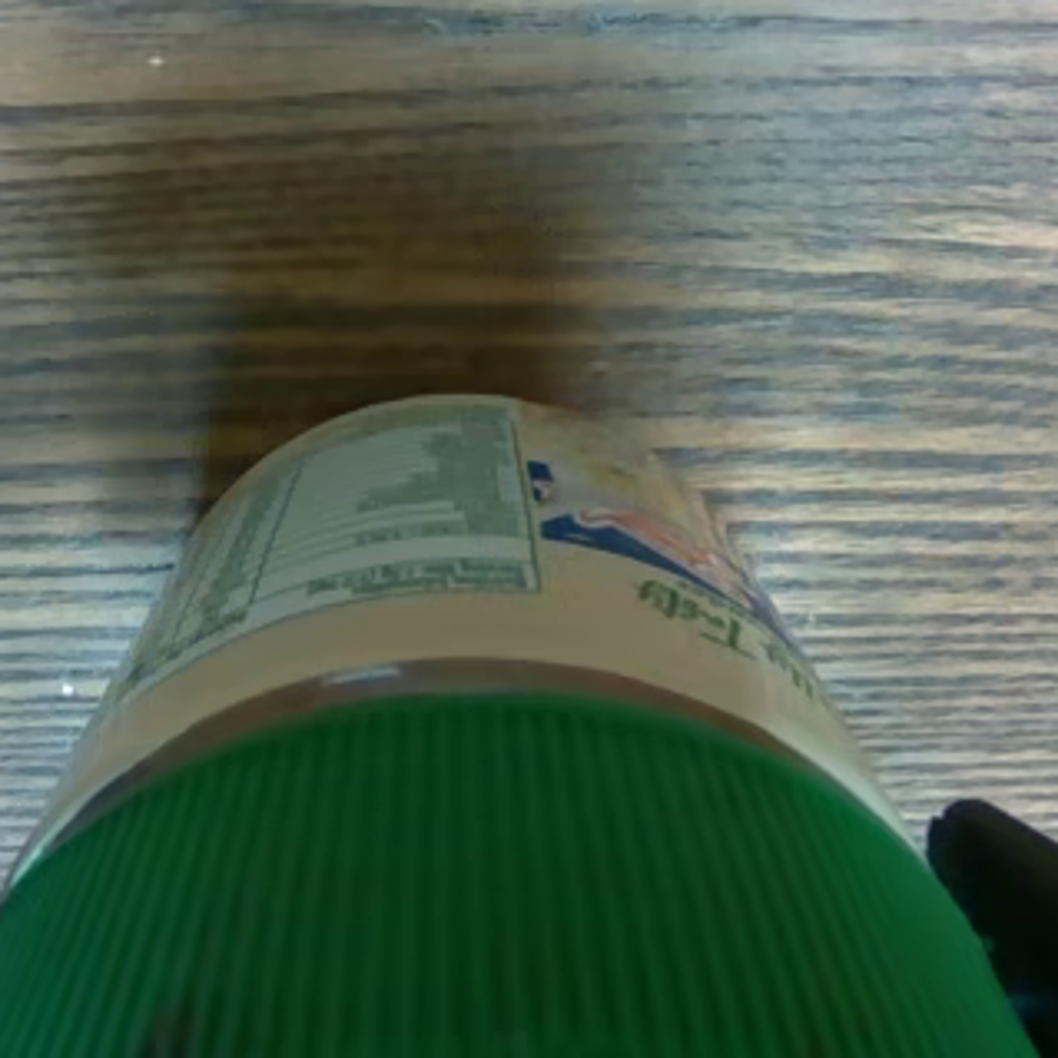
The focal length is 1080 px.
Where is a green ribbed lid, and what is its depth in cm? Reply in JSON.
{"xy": [462, 873], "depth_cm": 5.3}
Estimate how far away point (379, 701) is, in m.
0.063
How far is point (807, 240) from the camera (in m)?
0.112
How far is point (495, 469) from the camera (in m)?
0.090
